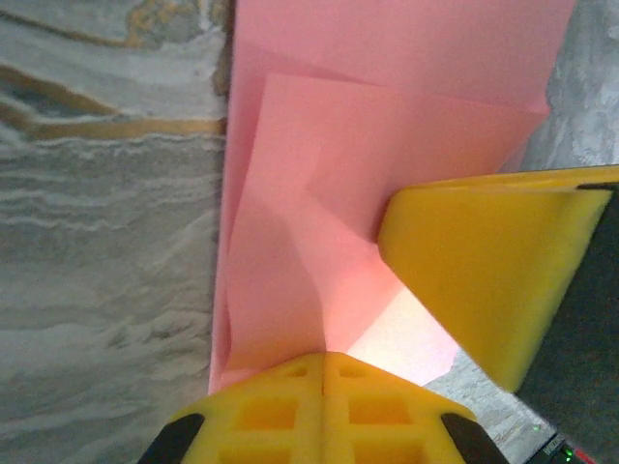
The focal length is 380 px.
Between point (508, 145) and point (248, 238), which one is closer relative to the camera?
point (248, 238)

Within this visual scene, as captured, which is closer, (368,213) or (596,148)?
(368,213)

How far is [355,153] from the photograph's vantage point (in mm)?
73

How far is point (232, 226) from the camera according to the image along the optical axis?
0.063 m

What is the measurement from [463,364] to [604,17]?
12.7 cm

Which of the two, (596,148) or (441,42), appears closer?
(441,42)

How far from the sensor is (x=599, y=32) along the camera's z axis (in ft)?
0.380

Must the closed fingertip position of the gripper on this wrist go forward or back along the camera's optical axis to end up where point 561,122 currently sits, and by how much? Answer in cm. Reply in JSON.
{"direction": "forward", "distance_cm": 3.1}

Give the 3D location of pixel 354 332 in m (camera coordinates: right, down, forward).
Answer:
(0.010, 0.025, 0.095)

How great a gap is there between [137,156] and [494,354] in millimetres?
62

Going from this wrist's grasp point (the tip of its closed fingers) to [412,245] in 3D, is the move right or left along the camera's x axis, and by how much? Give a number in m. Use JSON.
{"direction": "right", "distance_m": 0.019}

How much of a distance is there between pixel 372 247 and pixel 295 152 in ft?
0.106

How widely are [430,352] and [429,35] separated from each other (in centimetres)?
9.7

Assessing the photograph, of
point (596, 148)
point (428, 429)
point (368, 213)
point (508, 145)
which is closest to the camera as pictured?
point (428, 429)

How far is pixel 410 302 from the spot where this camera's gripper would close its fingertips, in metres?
0.033

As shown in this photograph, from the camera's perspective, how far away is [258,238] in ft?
0.219

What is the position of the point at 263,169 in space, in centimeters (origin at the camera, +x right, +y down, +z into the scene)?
(-0.8, -1.0, 6.2)

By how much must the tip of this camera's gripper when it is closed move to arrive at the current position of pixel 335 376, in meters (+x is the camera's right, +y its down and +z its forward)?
(0.003, -0.006, -0.017)

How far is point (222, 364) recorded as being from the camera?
7.4 cm

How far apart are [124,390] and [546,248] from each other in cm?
7.1

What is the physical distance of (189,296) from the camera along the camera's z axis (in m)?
0.064

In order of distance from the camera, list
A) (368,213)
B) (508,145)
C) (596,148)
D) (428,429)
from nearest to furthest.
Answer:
(428,429)
(368,213)
(508,145)
(596,148)

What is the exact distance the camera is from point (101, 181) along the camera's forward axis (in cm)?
4.9

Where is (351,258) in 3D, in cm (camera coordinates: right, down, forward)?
(0.8, 0.6, 8.4)

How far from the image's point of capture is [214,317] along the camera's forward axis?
6.9cm

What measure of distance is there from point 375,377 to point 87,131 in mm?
64

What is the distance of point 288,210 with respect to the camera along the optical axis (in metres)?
0.068
